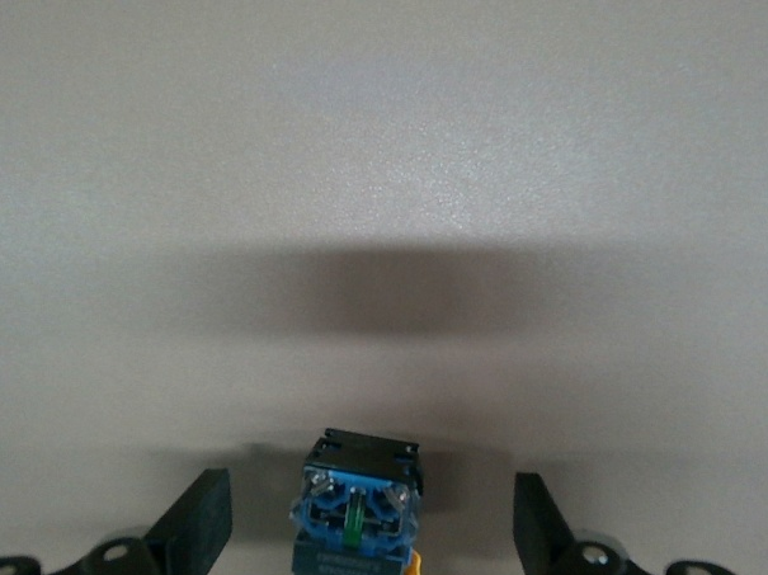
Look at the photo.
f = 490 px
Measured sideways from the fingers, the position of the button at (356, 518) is 0.4 cm to the left.
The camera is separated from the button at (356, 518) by 13.7 cm.
